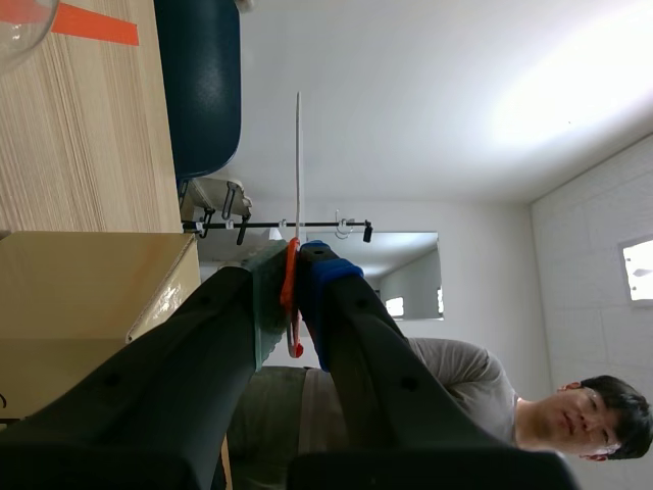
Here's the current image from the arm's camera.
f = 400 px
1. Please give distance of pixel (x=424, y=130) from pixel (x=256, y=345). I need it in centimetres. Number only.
182
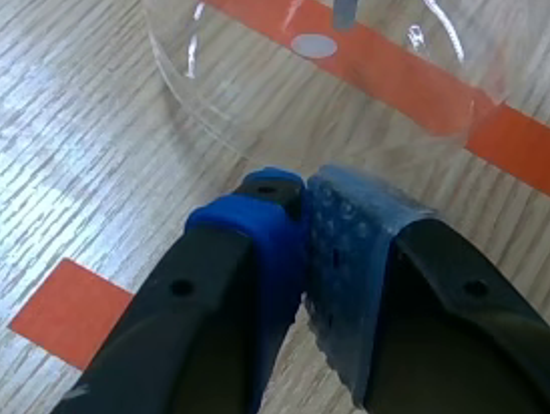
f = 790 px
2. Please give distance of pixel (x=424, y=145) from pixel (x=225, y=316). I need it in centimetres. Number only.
11
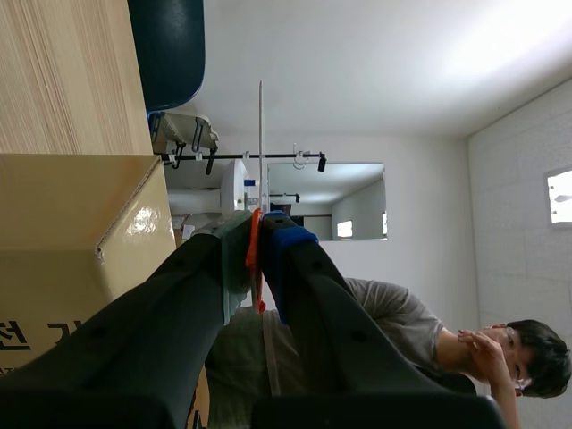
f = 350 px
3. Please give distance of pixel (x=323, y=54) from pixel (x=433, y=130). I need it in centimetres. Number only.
127
